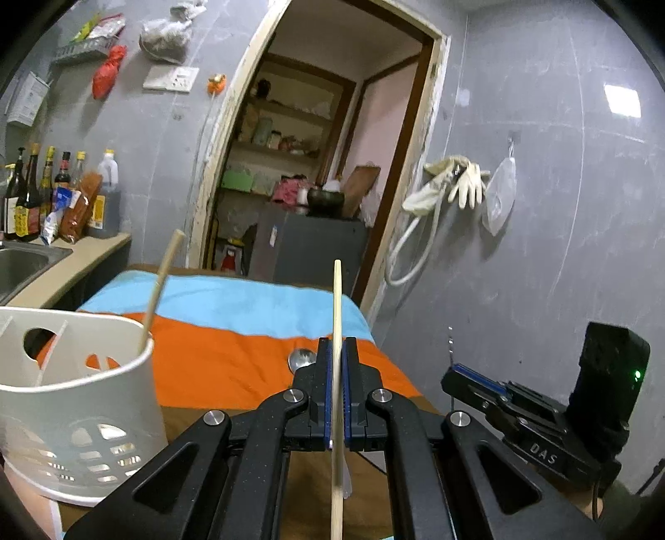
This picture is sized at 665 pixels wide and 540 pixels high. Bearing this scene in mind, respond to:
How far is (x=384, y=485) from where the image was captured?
0.169 meters

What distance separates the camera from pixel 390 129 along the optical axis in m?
1.325

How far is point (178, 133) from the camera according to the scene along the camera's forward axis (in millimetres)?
560

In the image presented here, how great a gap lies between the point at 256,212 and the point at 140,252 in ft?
4.422

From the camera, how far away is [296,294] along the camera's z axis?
0.497m

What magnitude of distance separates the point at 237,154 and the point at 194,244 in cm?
141.3

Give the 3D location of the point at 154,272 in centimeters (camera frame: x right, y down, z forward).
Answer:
(-34.2, -1.6, 40.1)

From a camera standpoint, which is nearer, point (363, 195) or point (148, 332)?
point (148, 332)

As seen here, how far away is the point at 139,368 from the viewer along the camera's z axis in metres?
0.087

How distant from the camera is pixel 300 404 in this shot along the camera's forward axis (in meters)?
0.073

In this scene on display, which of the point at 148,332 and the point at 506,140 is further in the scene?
the point at 506,140

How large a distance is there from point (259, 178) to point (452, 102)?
5.094 feet

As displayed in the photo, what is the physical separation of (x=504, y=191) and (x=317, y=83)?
193.7cm

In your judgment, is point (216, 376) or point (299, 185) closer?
point (216, 376)

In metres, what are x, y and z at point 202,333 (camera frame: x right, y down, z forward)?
(-0.181, 0.073, 0.313)

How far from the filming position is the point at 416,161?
2.989 feet

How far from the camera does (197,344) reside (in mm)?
289
